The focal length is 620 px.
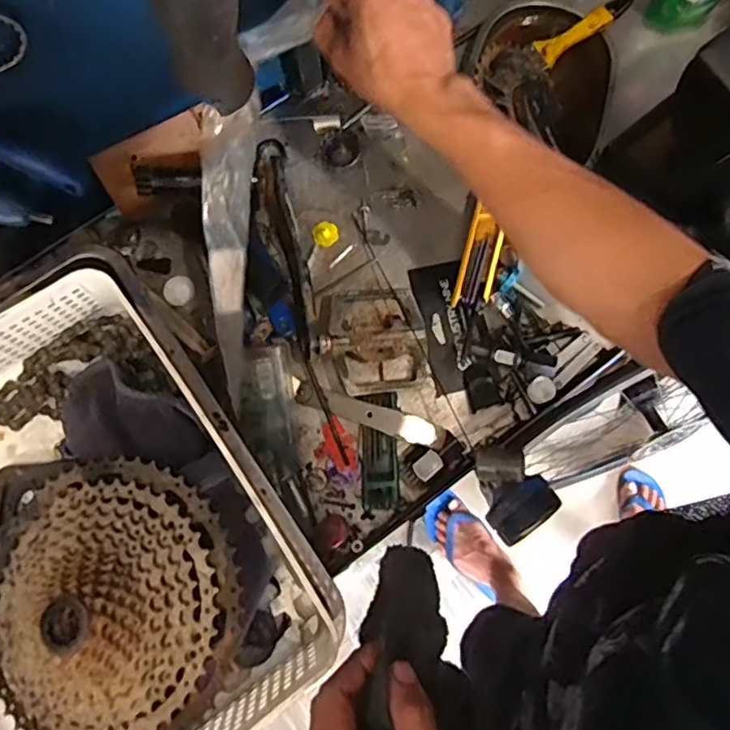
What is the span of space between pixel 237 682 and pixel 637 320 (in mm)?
391

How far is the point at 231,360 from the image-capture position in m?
0.517

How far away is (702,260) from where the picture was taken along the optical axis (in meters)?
0.377

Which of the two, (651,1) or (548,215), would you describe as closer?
(548,215)

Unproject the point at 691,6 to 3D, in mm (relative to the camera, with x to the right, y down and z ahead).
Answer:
(358, -393, 626)

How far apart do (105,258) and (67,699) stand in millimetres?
323

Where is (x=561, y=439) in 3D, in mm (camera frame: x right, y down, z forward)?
(426, 156, 1345)

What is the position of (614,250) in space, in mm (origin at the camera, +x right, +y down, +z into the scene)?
(166, -76, 399)

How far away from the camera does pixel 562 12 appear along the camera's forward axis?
628 mm

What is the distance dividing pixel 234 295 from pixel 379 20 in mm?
242

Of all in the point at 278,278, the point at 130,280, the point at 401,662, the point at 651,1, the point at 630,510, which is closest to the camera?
the point at 401,662

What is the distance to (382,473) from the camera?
567mm

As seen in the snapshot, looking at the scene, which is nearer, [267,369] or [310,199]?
[267,369]

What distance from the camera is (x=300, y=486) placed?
58.0cm

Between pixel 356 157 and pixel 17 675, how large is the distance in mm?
511

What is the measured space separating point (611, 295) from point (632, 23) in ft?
1.508

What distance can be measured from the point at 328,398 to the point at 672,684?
351mm

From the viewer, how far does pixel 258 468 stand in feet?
1.646

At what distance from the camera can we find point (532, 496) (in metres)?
0.545

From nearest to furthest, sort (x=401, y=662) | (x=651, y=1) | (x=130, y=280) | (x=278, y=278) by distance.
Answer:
(x=401, y=662) < (x=130, y=280) < (x=278, y=278) < (x=651, y=1)

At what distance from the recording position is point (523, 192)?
415mm

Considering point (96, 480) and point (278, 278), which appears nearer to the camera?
point (96, 480)

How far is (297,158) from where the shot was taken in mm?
634
